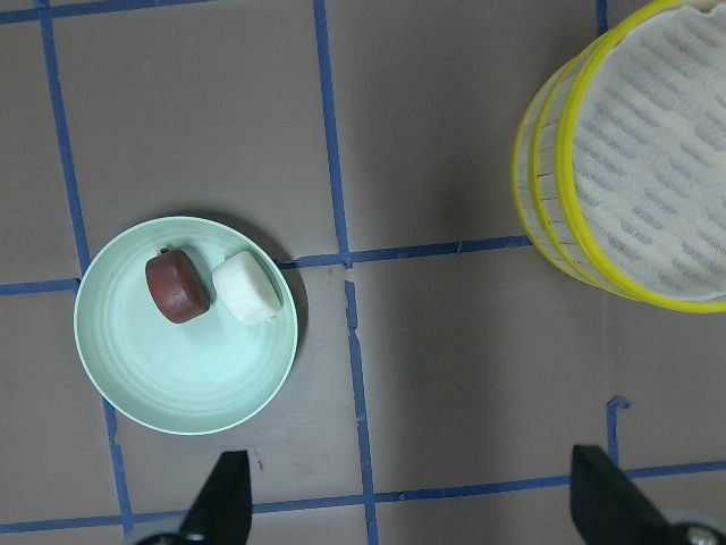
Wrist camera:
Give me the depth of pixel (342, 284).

~0.489 meters

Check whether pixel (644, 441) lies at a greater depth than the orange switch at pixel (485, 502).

I can't find the orange switch in this picture.

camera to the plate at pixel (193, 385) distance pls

~0.496 meters

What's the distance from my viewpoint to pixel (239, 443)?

~0.509 meters

